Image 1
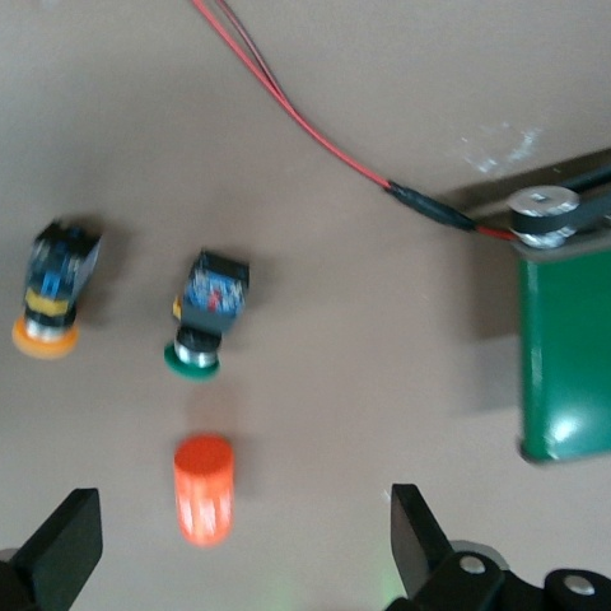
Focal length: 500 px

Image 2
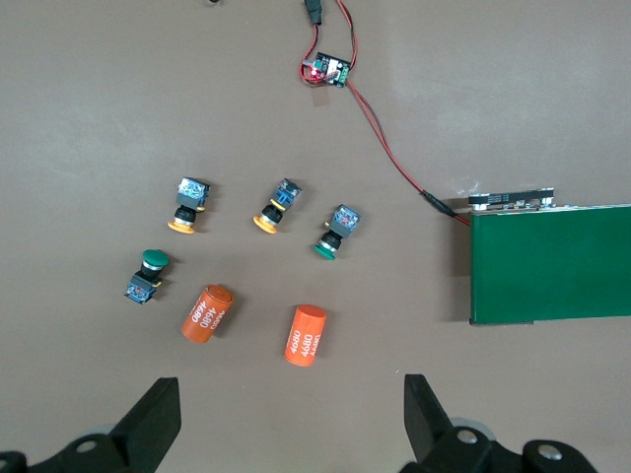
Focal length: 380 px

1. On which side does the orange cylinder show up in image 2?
Left.
